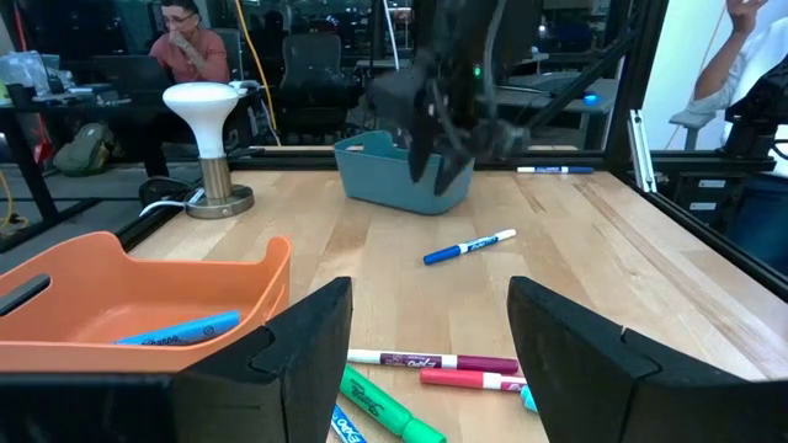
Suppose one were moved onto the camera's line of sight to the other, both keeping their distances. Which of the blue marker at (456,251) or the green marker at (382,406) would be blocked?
the blue marker
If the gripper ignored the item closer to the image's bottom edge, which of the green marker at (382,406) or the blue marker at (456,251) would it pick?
the blue marker
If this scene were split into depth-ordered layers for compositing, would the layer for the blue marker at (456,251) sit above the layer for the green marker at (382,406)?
no
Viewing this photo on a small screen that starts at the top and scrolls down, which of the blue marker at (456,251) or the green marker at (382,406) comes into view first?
the blue marker
